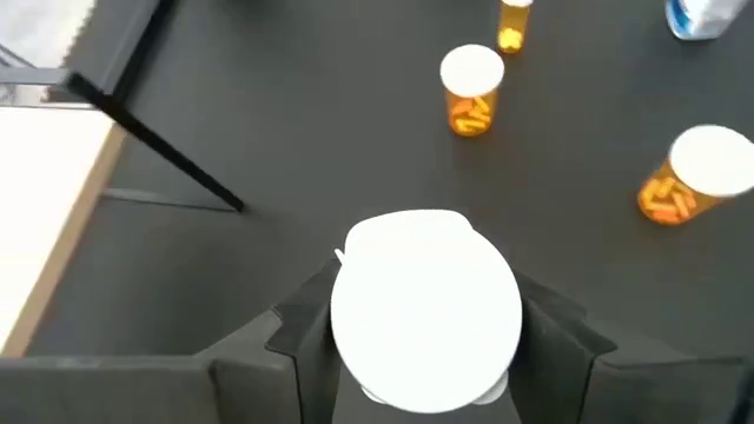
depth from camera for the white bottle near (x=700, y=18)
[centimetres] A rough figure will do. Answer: Maybe 32 cm.
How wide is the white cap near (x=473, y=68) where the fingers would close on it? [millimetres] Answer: roughly 47 mm
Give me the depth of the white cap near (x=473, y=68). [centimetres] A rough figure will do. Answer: The camera is 29 cm from the white cap near (x=473, y=68).
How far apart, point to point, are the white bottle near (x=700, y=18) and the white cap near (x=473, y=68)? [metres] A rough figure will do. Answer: It comes to 0.21 m.
